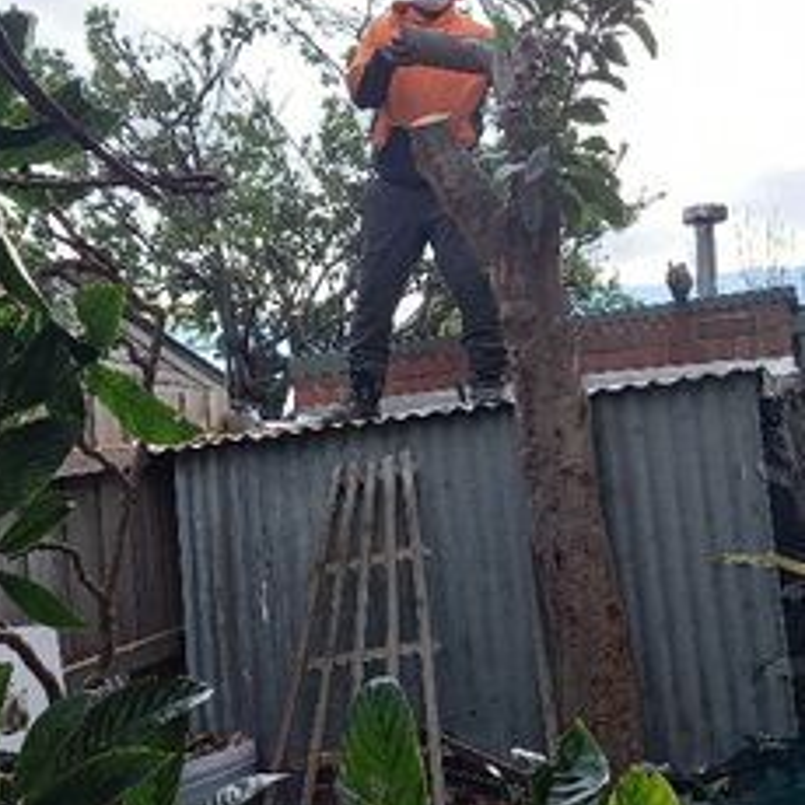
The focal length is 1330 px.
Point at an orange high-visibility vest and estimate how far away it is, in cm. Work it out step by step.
Location: (425, 78)
Edges: (383, 15), (470, 145)
Size in the image = sqrt((470 - 383)^2 + (145 - 15)^2) = 156 px
Physical size ≈ 57.2 cm
Depth = focal length * physical size / size in the image = 1330 * 57.2 / 156 = 487.7 cm
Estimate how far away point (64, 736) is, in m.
1.524
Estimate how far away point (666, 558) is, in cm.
451.0
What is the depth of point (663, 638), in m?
4.504
